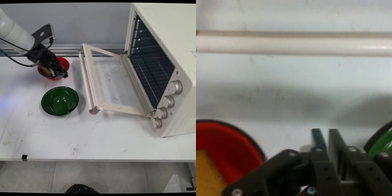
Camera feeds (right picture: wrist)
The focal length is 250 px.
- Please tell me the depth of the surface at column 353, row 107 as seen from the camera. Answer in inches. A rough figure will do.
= 12
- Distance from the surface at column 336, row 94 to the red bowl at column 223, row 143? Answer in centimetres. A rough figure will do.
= 14
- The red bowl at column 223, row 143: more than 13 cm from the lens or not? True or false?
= true
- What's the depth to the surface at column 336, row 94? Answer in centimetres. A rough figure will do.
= 30
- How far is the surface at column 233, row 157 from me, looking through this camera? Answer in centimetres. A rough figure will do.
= 26
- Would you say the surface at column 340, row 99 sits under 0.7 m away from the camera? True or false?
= true
